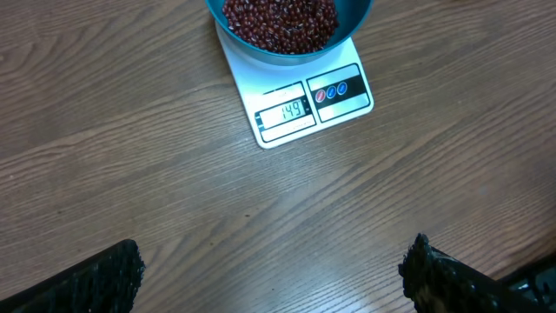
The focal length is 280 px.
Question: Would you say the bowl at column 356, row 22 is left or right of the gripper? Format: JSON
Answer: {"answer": "right"}

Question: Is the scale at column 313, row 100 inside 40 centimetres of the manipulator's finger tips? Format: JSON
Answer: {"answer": true}

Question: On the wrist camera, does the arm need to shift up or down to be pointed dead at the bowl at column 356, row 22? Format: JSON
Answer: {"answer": "up"}

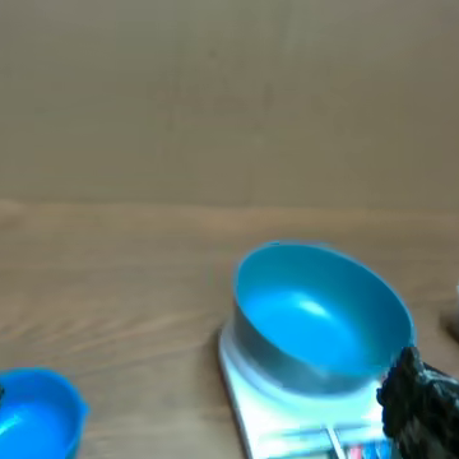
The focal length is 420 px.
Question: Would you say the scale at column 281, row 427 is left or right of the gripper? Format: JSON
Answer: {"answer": "right"}

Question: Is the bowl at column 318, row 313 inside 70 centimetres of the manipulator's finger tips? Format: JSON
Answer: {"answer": true}

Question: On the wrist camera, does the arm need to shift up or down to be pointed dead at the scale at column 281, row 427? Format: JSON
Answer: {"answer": "down"}

